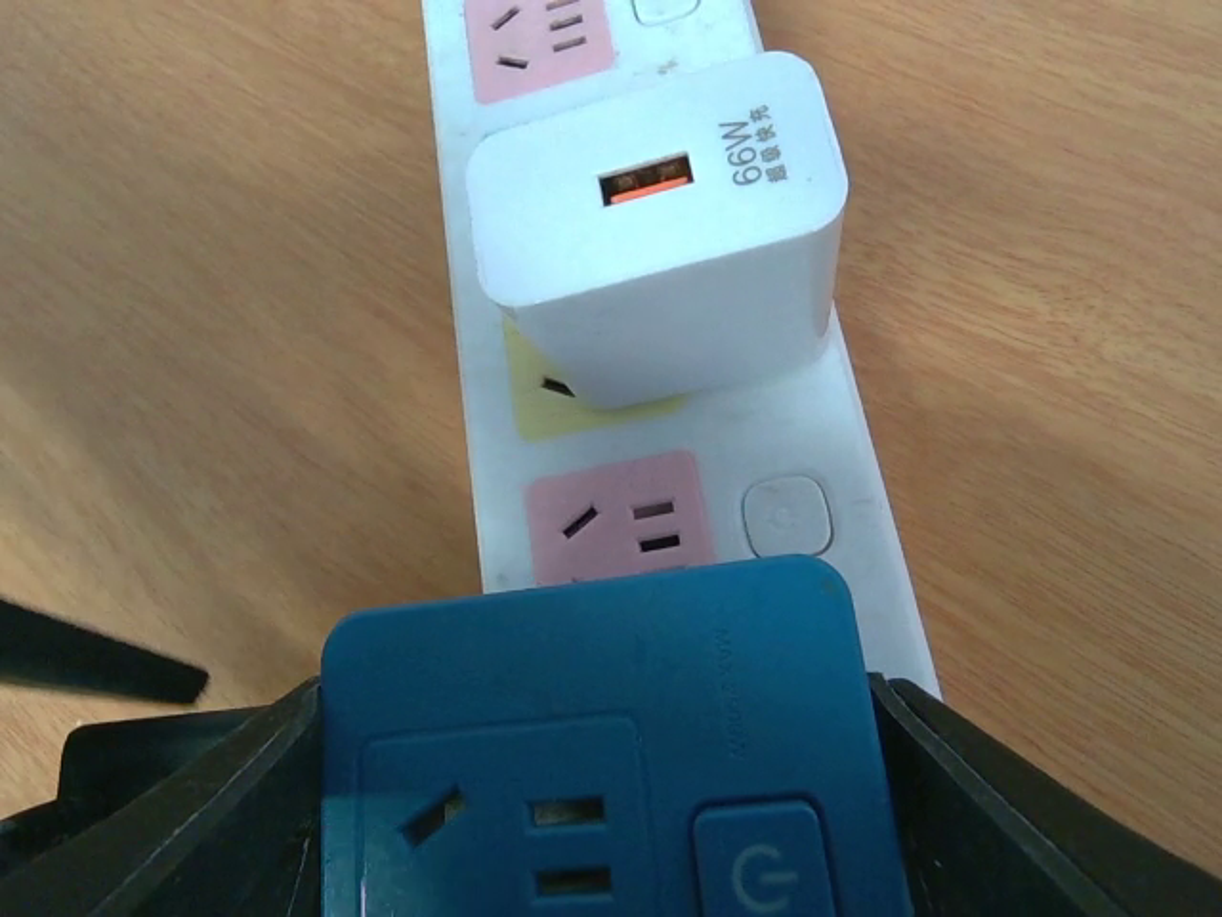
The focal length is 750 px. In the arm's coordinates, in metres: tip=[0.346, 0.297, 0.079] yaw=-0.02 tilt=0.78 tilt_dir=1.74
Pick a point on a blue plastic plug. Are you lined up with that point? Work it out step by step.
Blue plastic plug: pixel (638, 746)
Where the gripper would land if lowered vertically: (610, 719)
Error right in the picture ≈ 0.007 m
Error up in the picture ≈ -0.002 m
Picture right, in the arm's axes = (cos(yaw), sin(yaw)) = (cos(-0.02), sin(-0.02)) = (1.000, -0.020)
Picture up, in the arm's axes = (-sin(yaw), cos(yaw)) = (0.020, 1.000)
Move = error right · picture right + error up · picture up = 0.007 · (1.000, -0.020) + (-0.002) · (0.020, 1.000) = (0.007, -0.002) m
New position = tip + move = (0.346, 0.297) + (0.007, -0.002) = (0.353, 0.295) m
Distance to move = √(0.007² + (-0.002)²) = 0.007 m
Lined up (within 0.02 m)? 0.007 < 0.02, so yes
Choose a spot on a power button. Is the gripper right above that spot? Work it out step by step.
Power button: pixel (760, 858)
Where the gripper would land if lowered vertically: (610, 719)
Error right in the picture ≈ 0.018 m
Error up in the picture ≈ -0.012 m
Picture right, in the arm's axes = (cos(yaw), sin(yaw)) = (cos(-0.02), sin(-0.02)) = (1.000, -0.020)
Picture up, in the arm's axes = (-sin(yaw), cos(yaw)) = (0.020, 1.000)
Move = error right · picture right + error up · picture up = 0.018 · (1.000, -0.020) + (-0.012) · (0.020, 1.000) = (0.018, -0.012) m
New position = tip + move = (0.346, 0.297) + (0.018, -0.012) = (0.364, 0.285) m
Distance to move = √(0.018² + (-0.012)²) = 0.022 m
Lined up (within 0.02 m)? 0.022 ≥ 0.02, so no
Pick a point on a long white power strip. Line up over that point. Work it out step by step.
Long white power strip: pixel (774, 459)
Where the gripper would land if lowered vertically: (610, 719)
Error right in the picture ≈ 0.024 m
Error up in the picture ≈ 0.044 m
Picture right, in the arm's axes = (cos(yaw), sin(yaw)) = (cos(-0.02), sin(-0.02)) = (1.000, -0.020)
Picture up, in the arm's axes = (-sin(yaw), cos(yaw)) = (0.020, 1.000)
Move = error right · picture right + error up · picture up = 0.024 · (1.000, -0.020) + 0.044 · (0.020, 1.000) = (0.025, 0.044) m
New position = tip + move = (0.346, 0.297) + (0.025, 0.044) = (0.371, 0.341) m
Distance to move = √(0.025² + 0.044²) = 0.051 m
Already lined up (within 0.02 m)? 0.051 ≥ 0.02, so no
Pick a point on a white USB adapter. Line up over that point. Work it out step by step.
White USB adapter: pixel (655, 228)
Where the gripper would land if lowered vertically: (610, 719)
Error right in the picture ≈ 0.010 m
Error up in the picture ≈ 0.061 m
Picture right, in the arm's axes = (cos(yaw), sin(yaw)) = (cos(-0.02), sin(-0.02)) = (1.000, -0.020)
Picture up, in the arm's axes = (-sin(yaw), cos(yaw)) = (0.020, 1.000)
Move = error right · picture right + error up · picture up = 0.010 · (1.000, -0.020) + 0.061 · (0.020, 1.000) = (0.011, 0.061) m
New position = tip + move = (0.346, 0.297) + (0.011, 0.061) = (0.357, 0.358) m
Distance to move = √(0.011² + 0.061²) = 0.062 m
Already lined up (within 0.02 m)? 0.062 ≥ 0.02, so no
